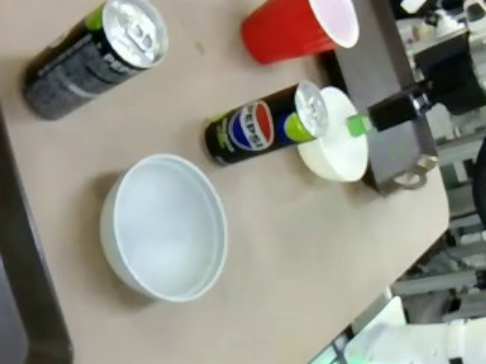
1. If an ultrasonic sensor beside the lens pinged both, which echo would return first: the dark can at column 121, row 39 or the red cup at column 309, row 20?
The dark can.
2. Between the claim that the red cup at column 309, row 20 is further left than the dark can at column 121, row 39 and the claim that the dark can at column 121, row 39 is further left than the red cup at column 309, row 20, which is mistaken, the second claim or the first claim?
The first claim.
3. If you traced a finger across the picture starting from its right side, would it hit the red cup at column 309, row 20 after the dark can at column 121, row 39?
No.
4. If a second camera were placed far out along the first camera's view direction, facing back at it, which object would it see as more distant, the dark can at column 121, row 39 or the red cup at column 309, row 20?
The dark can.
